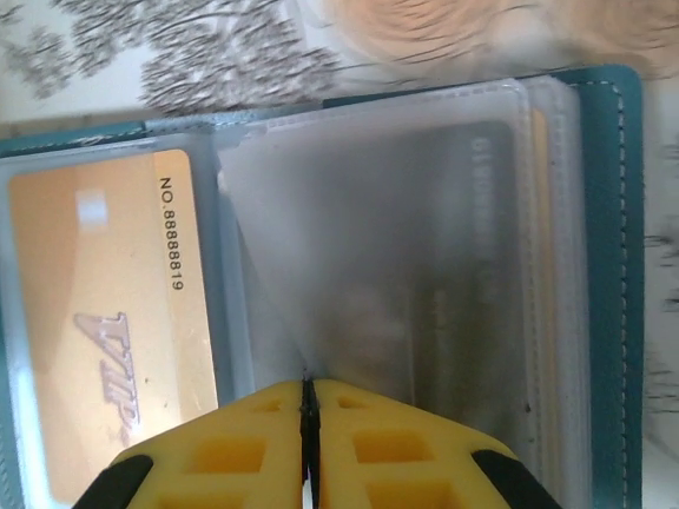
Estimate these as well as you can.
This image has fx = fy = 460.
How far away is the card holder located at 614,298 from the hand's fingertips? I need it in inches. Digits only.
2.4
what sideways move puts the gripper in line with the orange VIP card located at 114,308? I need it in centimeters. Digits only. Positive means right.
-4.7
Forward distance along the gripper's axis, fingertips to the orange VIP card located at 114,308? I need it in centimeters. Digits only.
2.2
